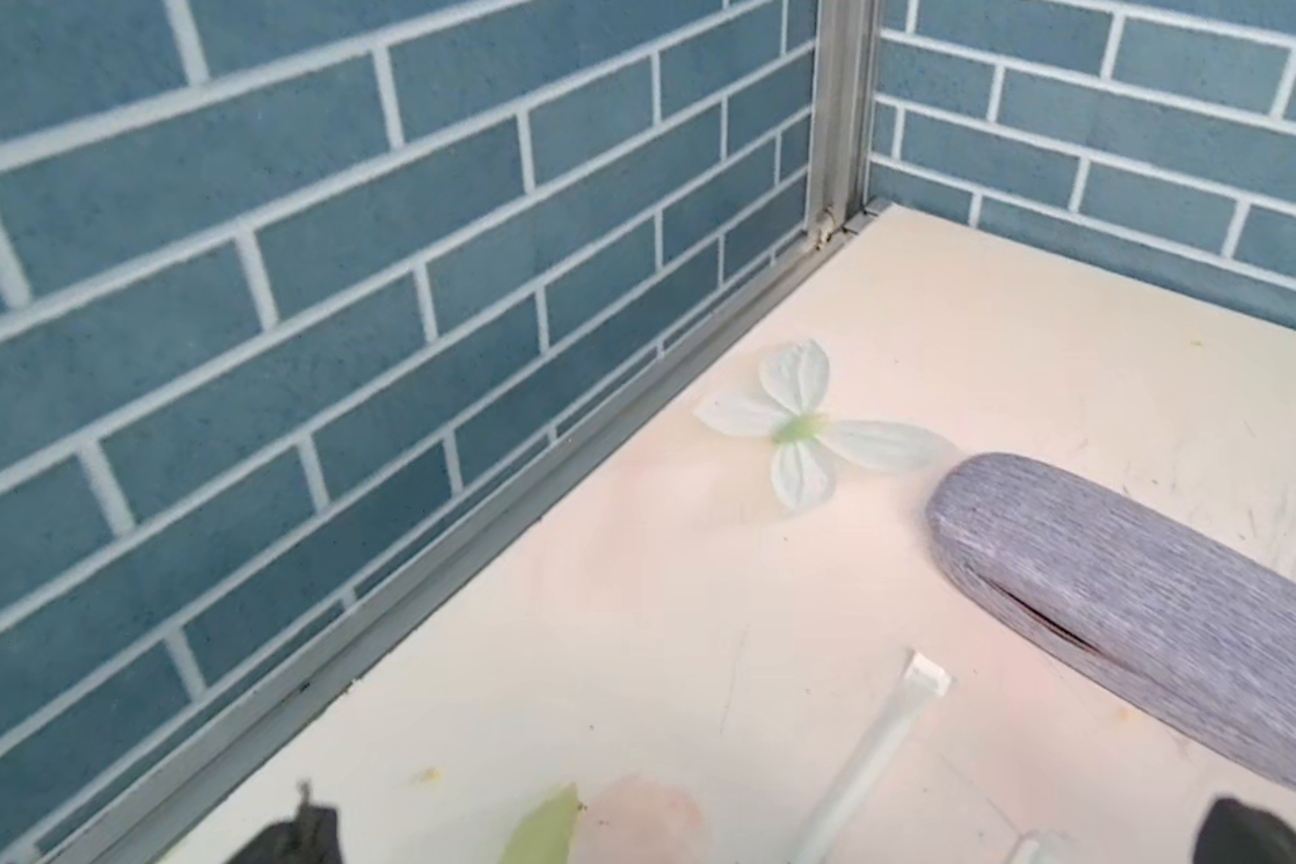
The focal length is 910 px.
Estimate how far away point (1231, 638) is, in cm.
28.9
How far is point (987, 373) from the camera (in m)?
0.450
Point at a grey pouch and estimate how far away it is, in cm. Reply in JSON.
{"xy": [1161, 612], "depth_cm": 29.5}
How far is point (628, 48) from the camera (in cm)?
42.6
